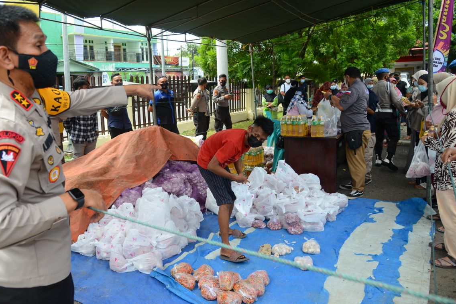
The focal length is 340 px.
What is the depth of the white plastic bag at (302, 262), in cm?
328.1
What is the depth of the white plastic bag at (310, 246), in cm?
354.3
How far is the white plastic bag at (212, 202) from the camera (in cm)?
467.2
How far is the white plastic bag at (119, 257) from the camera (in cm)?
327.5
